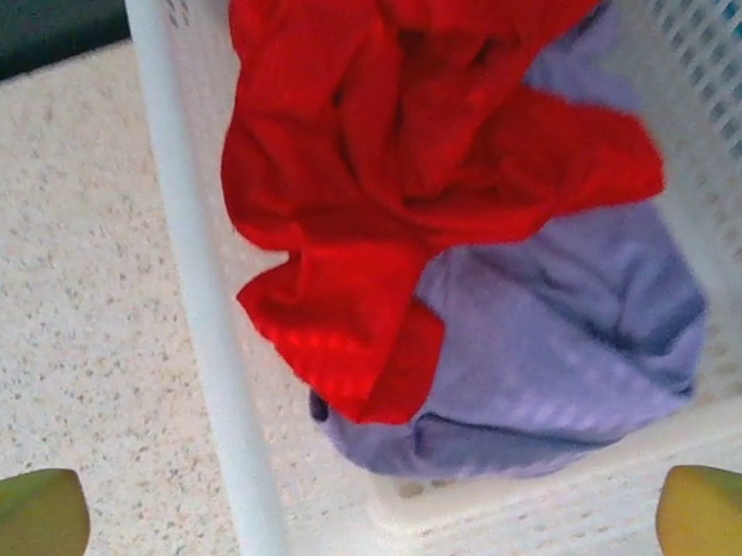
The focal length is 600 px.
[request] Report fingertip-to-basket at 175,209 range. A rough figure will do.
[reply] 16 centimeters.
